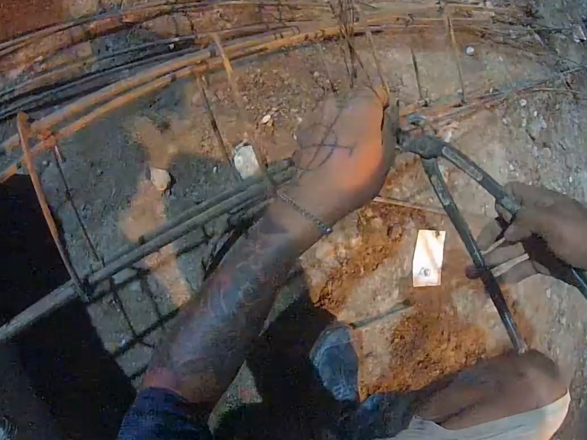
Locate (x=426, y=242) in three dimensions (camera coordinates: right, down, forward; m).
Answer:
(0.278, 0.047, 0.692)

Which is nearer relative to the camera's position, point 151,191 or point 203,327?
point 203,327

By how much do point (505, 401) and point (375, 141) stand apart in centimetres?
29.6

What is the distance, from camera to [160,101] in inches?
20.49

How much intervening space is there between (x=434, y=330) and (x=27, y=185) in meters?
0.928

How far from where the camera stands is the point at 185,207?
0.531 m

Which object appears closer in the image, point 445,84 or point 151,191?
point 151,191

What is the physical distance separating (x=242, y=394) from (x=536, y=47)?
1600 millimetres

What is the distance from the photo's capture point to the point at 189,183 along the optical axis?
0.530 m

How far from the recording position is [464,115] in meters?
0.782

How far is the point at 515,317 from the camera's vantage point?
0.798 m

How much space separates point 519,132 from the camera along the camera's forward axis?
89.0 cm

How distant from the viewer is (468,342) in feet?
2.367

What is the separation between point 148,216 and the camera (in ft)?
1.658

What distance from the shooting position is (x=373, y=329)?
0.638m

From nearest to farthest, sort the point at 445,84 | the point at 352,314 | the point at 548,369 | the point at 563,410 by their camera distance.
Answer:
1. the point at 563,410
2. the point at 548,369
3. the point at 352,314
4. the point at 445,84

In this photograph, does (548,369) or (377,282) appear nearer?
(548,369)

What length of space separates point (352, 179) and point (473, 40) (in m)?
0.940

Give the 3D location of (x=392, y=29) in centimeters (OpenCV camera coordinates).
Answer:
(23.5, -46.2, 73.3)

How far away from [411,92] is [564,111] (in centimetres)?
99.5

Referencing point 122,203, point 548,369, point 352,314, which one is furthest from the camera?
point 352,314

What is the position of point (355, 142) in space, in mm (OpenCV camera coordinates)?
(44, -56, 245)

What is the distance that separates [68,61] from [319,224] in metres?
0.527
